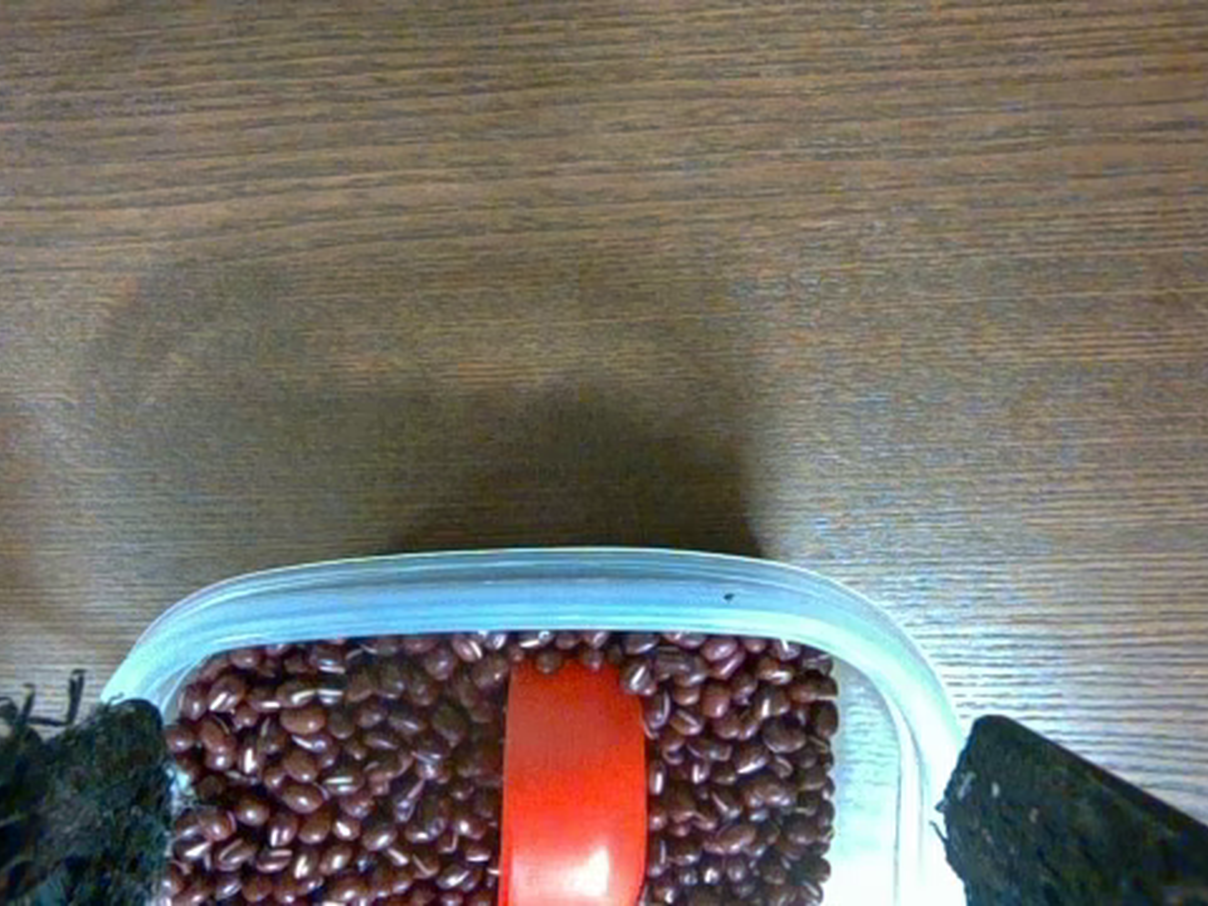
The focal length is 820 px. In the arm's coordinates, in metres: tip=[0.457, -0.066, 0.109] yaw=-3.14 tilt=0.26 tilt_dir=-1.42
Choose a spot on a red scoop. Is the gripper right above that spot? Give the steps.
Red scoop: at (577, 753)
Where the gripper would land: (581, 612)
Error right in the picture ≈ -0.001 m
Error up in the picture ≈ -0.036 m
Picture right, in the arm's axes = (cos(yaw), sin(yaw)) = (cos(-3.14), sin(-3.14)) = (-1.000, -0.002)
Picture up, in the arm's axes = (-sin(yaw), cos(yaw)) = (0.002, -1.000)
Move = error right × picture right + error up × picture up = -0.001 × (-1.000, -0.002) + (-0.036) × (0.002, -1.000) = (0.001, 0.036) m
Goal = tip + move = (0.457, -0.066) + (0.001, 0.036) = (0.458, -0.030) m
Distance to move = √(0.001² + 0.036²) = 0.036 m
Lined up (within 0.02 m)? 0.036 ≥ 0.02, so no
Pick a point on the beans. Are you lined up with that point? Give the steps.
Beans: at (330, 753)
Where the gripper would land: (581, 612)
Error right in the picture ≈ -0.050 m
Error up in the picture ≈ -0.038 m
Picture right, in the arm's axes = (cos(yaw), sin(yaw)) = (cos(-3.14), sin(-3.14)) = (-1.000, -0.002)
Picture up, in the arm's axes = (-sin(yaw), cos(yaw)) = (0.002, -1.000)
Move = error right × picture right + error up × picture up = -0.050 × (-1.000, -0.002) + (-0.038) × (0.002, -1.000) = (0.050, 0.038) m
Goal = tip + move = (0.457, -0.066) + (0.050, 0.038) = (0.507, -0.028) m
Distance to move = √(0.050² + 0.038²) = 0.063 m
Lined up (within 0.02 m)? 0.063 ≥ 0.02, so no
